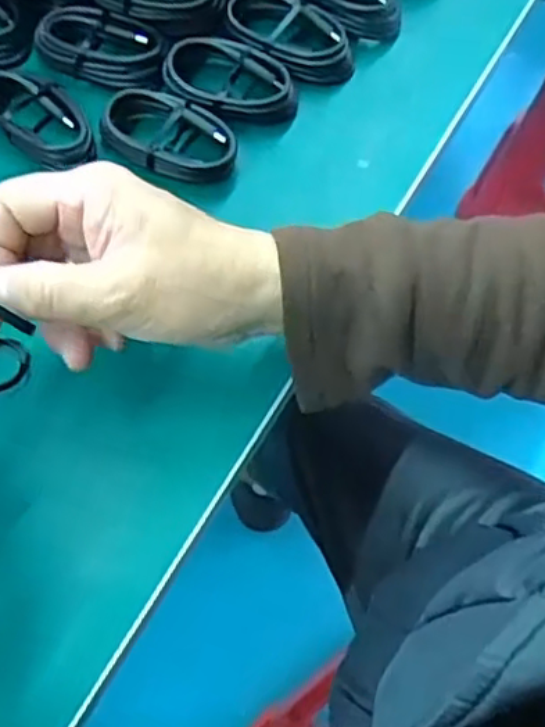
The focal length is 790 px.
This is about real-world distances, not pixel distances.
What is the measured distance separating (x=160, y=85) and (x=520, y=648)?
0.347 metres

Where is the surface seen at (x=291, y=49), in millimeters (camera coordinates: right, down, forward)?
(10, -168, 427)

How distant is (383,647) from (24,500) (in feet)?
0.675

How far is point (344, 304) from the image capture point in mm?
316

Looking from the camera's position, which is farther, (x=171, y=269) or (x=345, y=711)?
(x=345, y=711)

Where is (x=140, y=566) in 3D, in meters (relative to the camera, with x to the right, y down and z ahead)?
(-0.059, 0.091, 0.350)

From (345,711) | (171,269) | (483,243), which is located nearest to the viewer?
(171,269)

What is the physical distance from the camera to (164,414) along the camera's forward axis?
1.248ft

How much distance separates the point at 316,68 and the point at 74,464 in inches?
9.65

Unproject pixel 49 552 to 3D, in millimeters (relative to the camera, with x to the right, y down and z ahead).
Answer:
(-101, 86, 353)

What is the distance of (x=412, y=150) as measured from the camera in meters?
0.424

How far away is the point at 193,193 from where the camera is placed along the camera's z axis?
42.0 cm

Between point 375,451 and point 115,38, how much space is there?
326 mm

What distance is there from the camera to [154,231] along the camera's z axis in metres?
0.288

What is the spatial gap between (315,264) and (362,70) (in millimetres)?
184

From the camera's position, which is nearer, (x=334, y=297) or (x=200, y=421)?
(x=334, y=297)

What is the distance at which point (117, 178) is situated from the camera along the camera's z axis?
0.297m

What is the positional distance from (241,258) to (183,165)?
125mm

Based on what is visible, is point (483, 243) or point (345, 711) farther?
point (345, 711)

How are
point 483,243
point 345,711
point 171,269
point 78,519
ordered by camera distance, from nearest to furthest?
point 171,269 → point 483,243 → point 78,519 → point 345,711

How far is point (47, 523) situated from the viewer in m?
0.358

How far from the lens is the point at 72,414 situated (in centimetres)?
37.4

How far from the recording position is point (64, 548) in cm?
35.5
